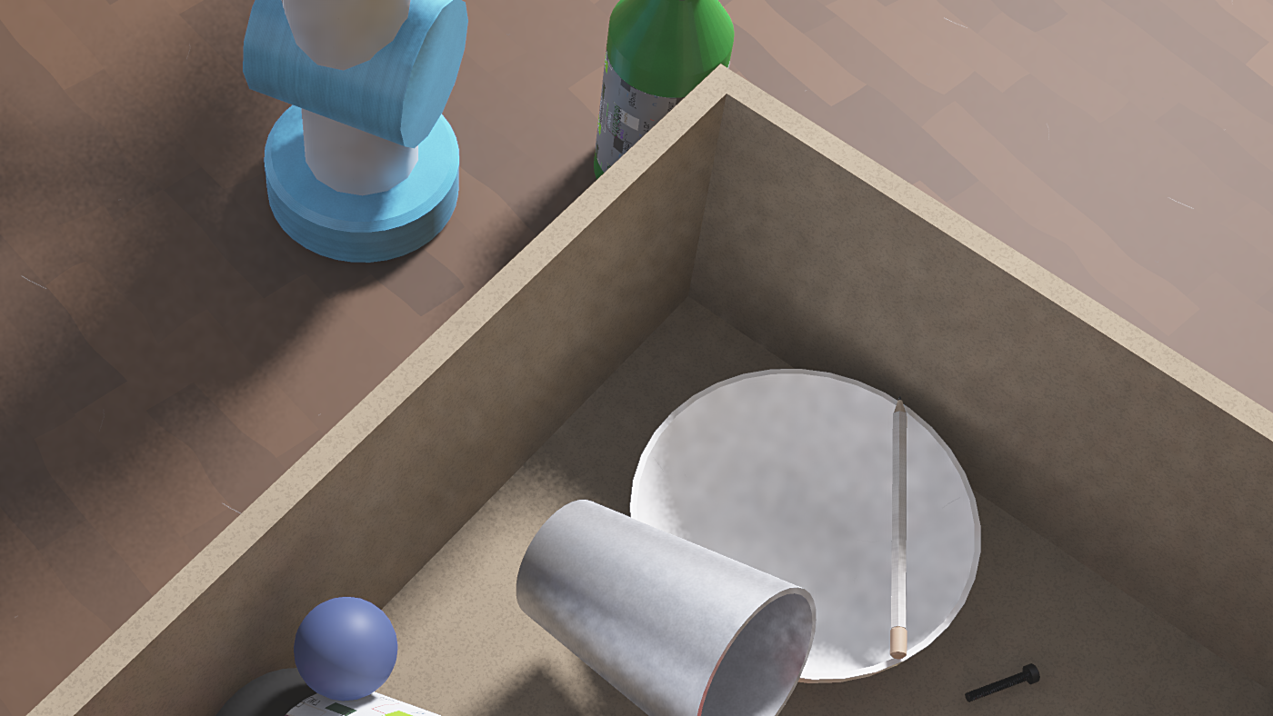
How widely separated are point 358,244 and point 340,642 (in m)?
0.311

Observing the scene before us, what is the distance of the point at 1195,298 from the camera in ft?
3.613

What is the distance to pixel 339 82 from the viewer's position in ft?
3.150

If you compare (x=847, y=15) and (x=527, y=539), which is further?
(x=847, y=15)

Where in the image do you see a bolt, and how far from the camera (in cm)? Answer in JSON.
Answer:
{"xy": [1027, 675], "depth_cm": 95.1}

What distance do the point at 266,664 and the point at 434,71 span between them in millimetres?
312

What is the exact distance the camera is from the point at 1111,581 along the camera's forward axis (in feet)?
3.247

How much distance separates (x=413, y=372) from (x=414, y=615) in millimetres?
170

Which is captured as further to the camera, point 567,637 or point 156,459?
point 156,459

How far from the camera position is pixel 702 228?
101.6 cm

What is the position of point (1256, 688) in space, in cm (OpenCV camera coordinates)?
(30.7, 16.4, 96.5)

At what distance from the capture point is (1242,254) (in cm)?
112.2

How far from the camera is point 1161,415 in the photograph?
88.1 cm

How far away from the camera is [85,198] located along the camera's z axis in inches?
42.20

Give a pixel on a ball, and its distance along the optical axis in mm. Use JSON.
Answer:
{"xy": [345, 649], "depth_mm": 791}

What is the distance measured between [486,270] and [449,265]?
2.0 centimetres

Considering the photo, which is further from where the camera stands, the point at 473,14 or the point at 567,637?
the point at 473,14

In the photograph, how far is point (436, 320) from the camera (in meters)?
1.048

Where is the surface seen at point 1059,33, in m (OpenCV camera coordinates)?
(0.262, -0.201, 1.207)
